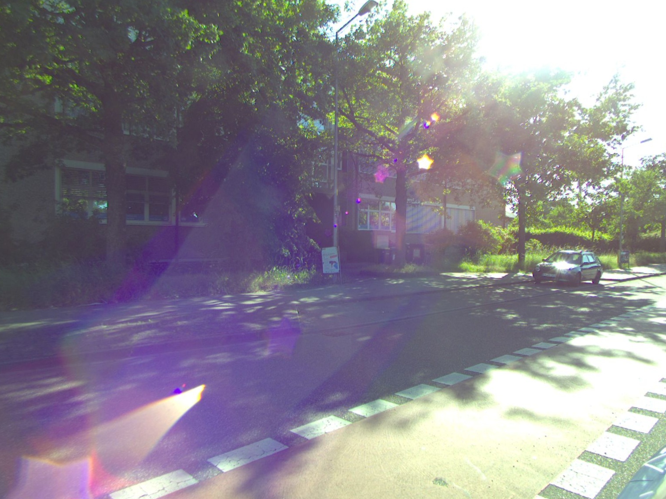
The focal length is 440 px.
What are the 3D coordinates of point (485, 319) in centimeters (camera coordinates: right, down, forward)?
(323, 145, 953)

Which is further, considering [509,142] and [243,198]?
[509,142]

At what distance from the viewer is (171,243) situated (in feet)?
65.1

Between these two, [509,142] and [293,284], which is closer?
[293,284]

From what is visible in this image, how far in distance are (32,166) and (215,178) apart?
6195 mm

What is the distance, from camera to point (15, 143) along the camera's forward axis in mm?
15515

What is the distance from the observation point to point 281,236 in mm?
15472

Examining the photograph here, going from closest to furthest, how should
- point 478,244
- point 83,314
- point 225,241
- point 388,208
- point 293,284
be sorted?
point 83,314, point 293,284, point 225,241, point 478,244, point 388,208

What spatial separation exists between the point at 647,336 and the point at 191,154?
52.7 ft

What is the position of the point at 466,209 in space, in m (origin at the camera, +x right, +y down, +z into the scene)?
(11.38, -3.28, 38.17)

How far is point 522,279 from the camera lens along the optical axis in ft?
61.6

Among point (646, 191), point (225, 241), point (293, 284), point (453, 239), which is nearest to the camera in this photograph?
point (293, 284)

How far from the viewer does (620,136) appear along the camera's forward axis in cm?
2295

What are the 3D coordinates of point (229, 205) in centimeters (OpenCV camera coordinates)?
(-339, -137, 1401)

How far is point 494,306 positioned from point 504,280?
267 inches

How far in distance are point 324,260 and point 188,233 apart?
28.3 ft

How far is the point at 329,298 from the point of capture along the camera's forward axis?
11144 millimetres

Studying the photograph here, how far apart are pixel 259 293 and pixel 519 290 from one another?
9160mm

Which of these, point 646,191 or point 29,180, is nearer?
point 29,180

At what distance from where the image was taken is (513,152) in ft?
54.4

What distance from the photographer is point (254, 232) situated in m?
14.8

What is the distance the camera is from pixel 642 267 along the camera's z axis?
29.4 meters

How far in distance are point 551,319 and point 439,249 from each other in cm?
1977
